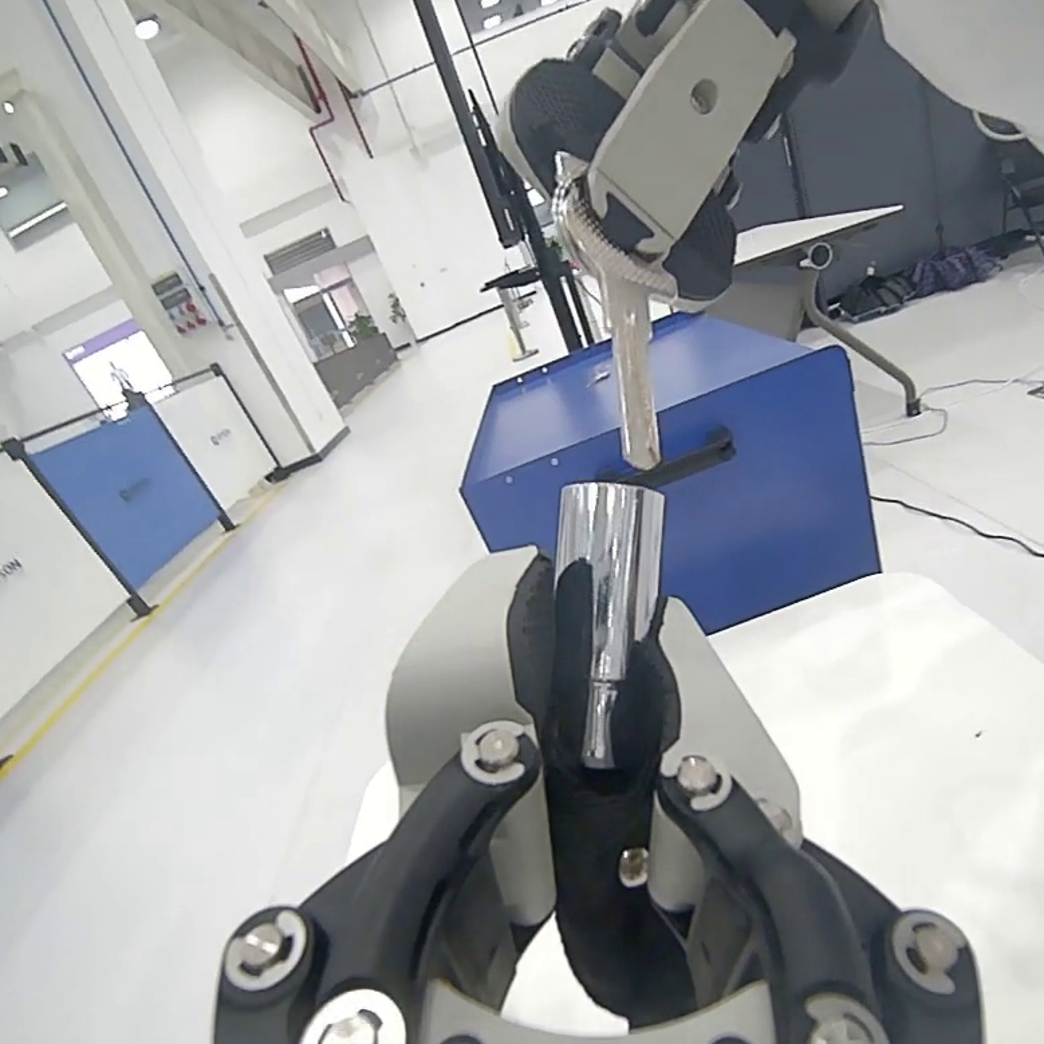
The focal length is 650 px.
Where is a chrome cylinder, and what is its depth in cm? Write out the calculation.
Pixel: (610, 524)
Endpoints: (595, 766), (612, 483)
Apparent size = sqrt((612 - 595)^2 + (766 - 483)^2) = 284 px
Actual size ≈ 5.1 cm
Depth = focal length * actual size / apparent size = 650 * 5.1 / 284 = 11.7 cm
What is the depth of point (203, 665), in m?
2.823
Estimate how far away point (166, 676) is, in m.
2.876
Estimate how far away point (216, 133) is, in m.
5.682
